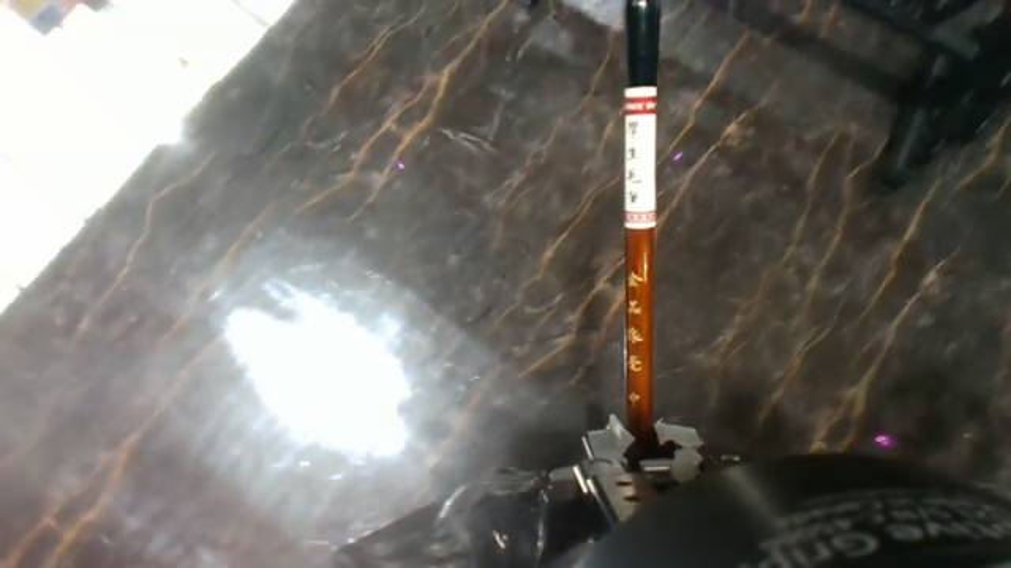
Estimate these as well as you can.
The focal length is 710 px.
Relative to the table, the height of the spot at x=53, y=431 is 0.0 centimetres.
